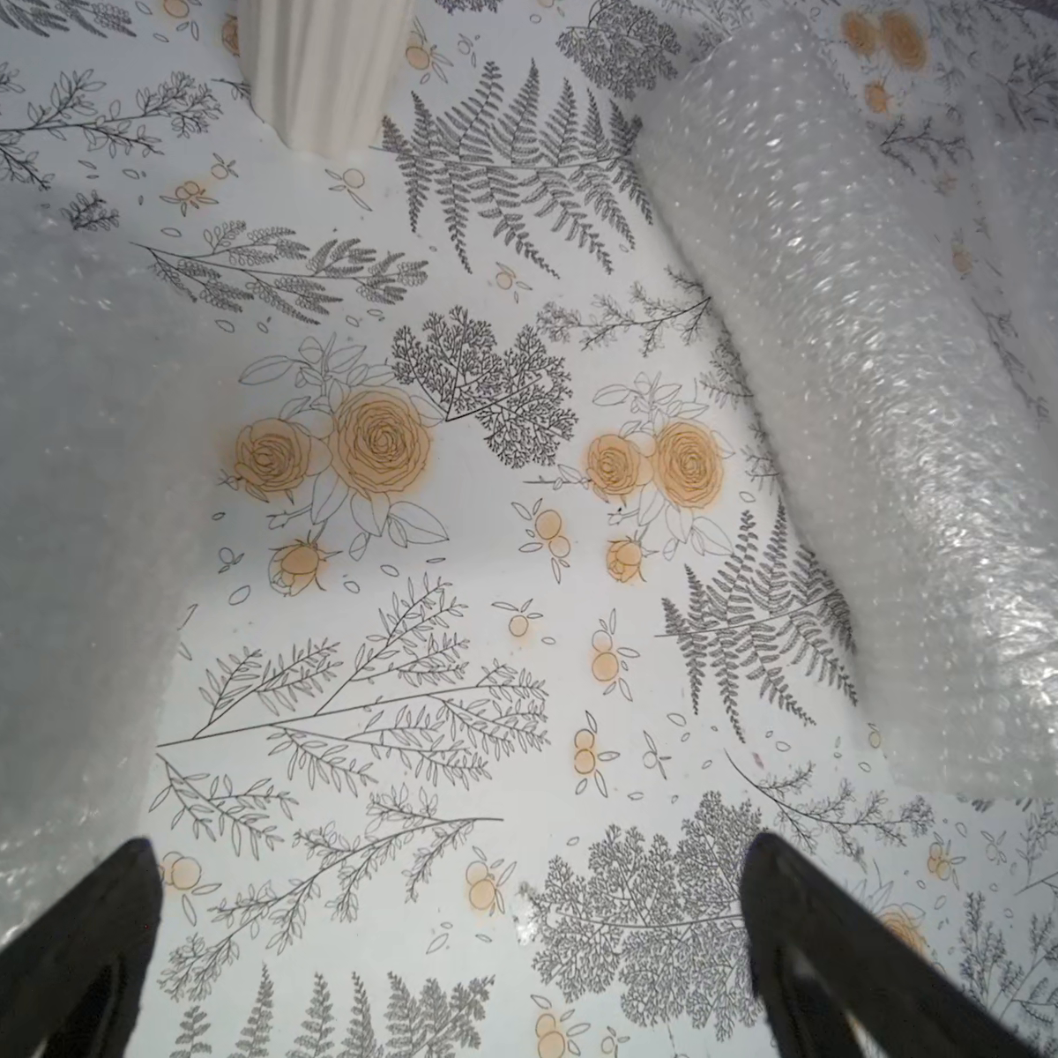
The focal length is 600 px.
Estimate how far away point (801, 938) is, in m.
0.08
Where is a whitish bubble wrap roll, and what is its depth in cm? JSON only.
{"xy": [931, 504], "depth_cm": 23.3}
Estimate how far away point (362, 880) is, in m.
0.21
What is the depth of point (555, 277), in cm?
27.0
